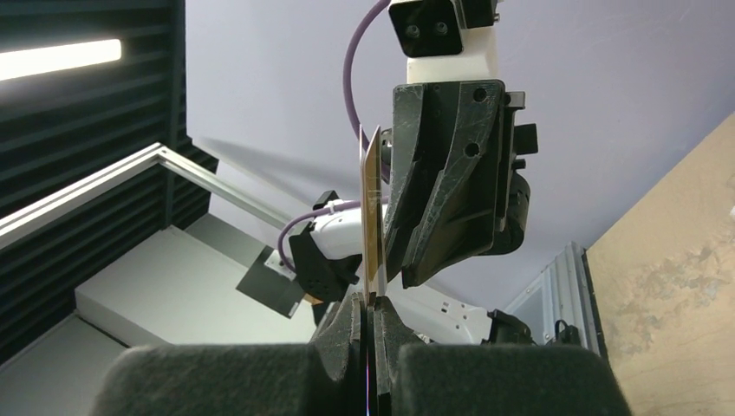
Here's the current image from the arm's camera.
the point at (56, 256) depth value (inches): 99.0
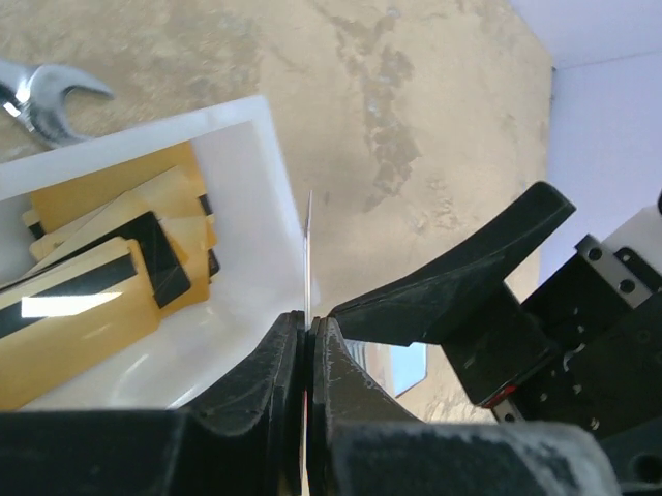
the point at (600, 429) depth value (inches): 6.7
